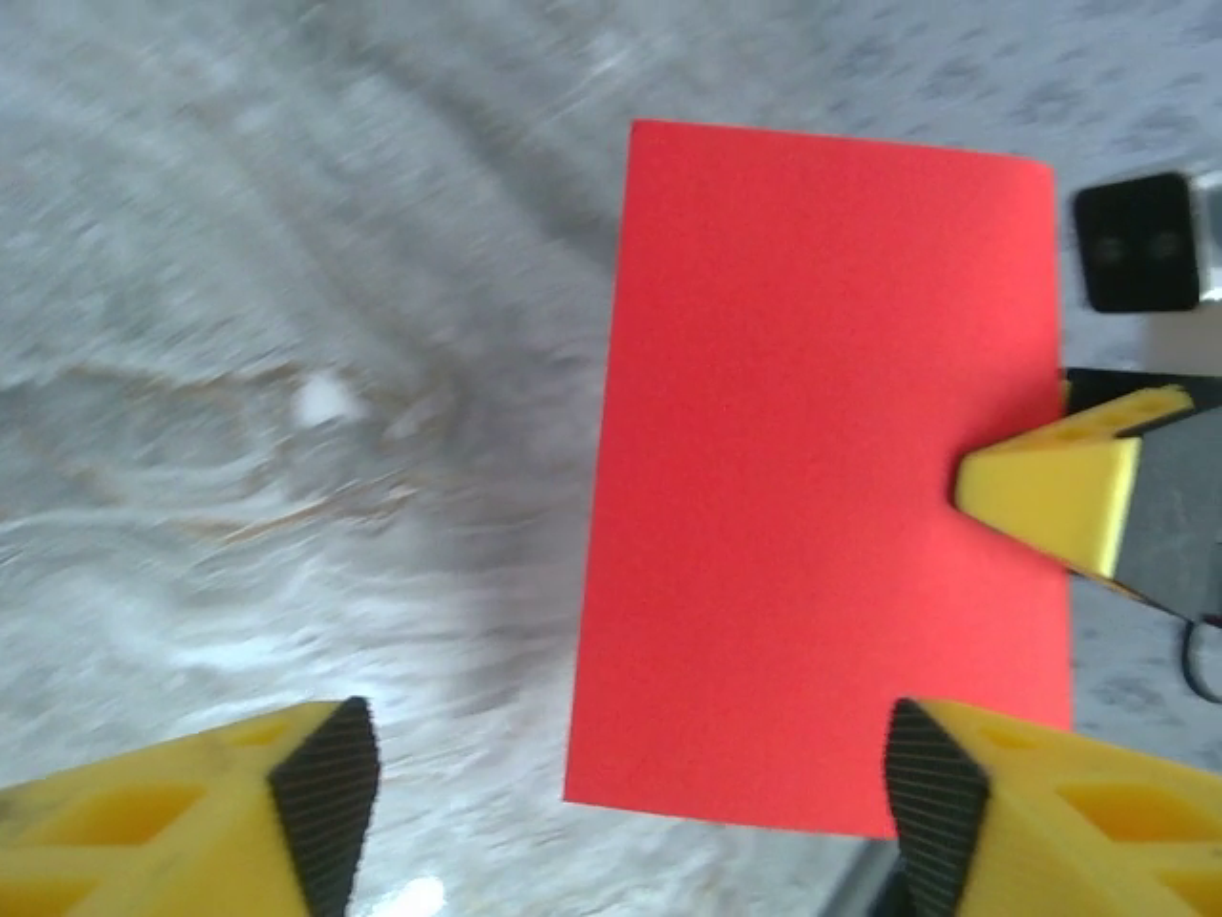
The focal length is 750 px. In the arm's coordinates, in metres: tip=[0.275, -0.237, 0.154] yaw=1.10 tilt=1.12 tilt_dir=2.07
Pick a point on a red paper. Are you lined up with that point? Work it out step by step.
Red paper: pixel (833, 325)
Spot straight below the gripper: (181, 751)
Offset right in the picture ≈ 0.089 m
Offset up in the picture ≈ 0.106 m
Picture right, in the arm's axes = (cos(yaw), sin(yaw)) = (cos(1.10), sin(1.10)) = (0.454, 0.891)
Picture up, in the arm's axes = (-sin(yaw), cos(yaw)) = (-0.891, 0.454)
Move = offset right × picture right + offset up × picture up = 0.089 × (0.454, 0.891) + 0.106 × (-0.891, 0.454) = (-0.054, 0.127) m
New position = tip + move = (0.275, -0.237) + (-0.054, 0.127) = (0.221, -0.110) m
Distance to move = √((-0.054)² + 0.127²) = 0.138 m
Lined up (within 0.02 m)? 0.138 ≥ 0.02, so no
